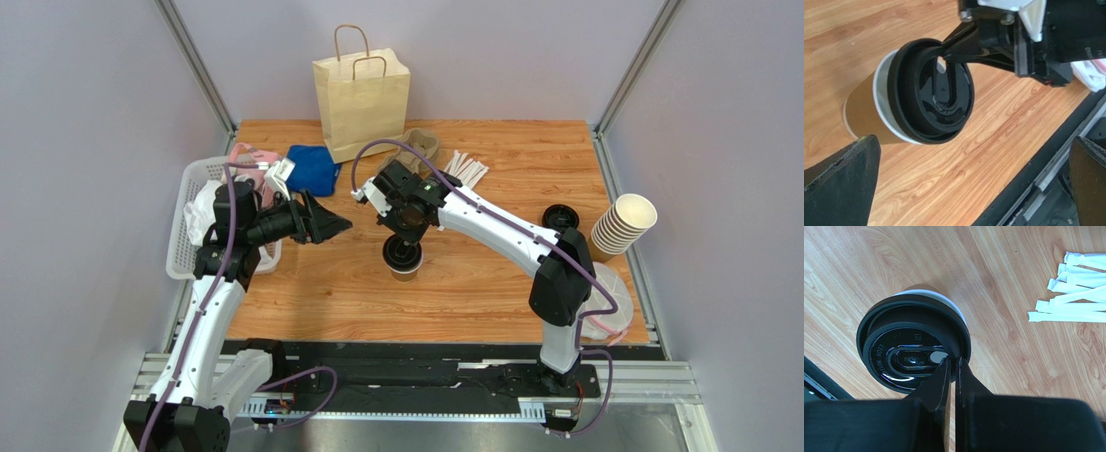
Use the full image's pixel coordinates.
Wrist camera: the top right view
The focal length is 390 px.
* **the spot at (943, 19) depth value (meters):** 0.52
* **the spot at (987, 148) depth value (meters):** 0.52
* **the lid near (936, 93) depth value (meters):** 0.31
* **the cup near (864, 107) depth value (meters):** 0.35
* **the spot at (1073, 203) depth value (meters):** 0.60
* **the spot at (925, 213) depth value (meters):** 0.44
